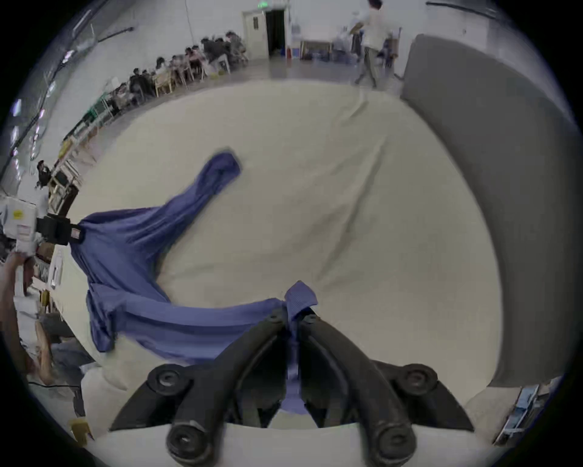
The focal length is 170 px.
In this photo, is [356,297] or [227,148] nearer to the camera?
[356,297]

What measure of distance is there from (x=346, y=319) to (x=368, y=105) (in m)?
0.83

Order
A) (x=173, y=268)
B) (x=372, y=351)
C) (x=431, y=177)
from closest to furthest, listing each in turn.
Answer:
(x=372, y=351) < (x=173, y=268) < (x=431, y=177)

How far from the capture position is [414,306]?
247 millimetres

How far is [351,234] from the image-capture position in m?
0.31

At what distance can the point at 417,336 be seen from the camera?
222mm

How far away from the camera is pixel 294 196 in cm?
35.0

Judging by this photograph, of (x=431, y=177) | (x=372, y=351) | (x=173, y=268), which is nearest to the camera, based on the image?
(x=372, y=351)

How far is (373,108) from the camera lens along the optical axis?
57.0 cm

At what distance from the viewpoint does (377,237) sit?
1.008 feet

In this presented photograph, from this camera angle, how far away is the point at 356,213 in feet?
1.08

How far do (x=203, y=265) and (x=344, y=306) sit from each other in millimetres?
258

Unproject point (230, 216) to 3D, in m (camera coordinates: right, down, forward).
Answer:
(-0.123, -0.035, 0.333)

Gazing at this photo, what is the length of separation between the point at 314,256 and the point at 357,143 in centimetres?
36.6

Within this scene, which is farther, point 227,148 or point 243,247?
point 227,148

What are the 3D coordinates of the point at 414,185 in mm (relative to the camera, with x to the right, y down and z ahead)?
(325, -128, 368)

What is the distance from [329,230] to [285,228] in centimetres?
8.0

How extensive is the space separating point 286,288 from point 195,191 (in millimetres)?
290

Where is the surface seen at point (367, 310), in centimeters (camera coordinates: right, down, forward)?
(12.6, 12.8, 25.2)

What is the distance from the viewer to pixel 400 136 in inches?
18.48

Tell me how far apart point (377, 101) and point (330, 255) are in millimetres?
851

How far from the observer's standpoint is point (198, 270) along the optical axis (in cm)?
28.4
